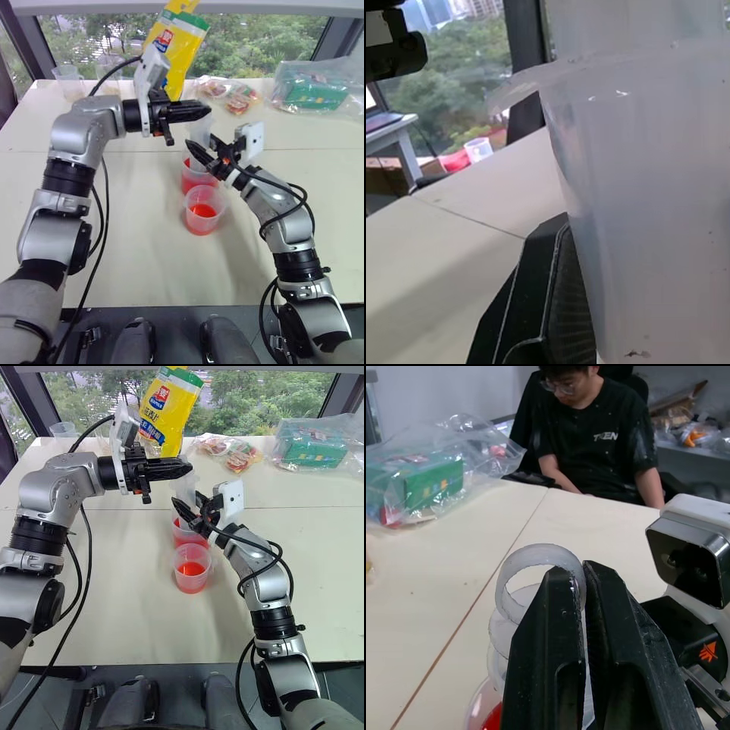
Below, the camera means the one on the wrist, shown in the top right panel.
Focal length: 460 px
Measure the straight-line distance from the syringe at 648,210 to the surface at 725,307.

Around 2.3 cm

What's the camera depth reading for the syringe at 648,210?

Around 7.3 cm

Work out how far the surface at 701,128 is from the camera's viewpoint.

Around 7.0 cm

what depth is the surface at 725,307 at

Around 7.7 cm

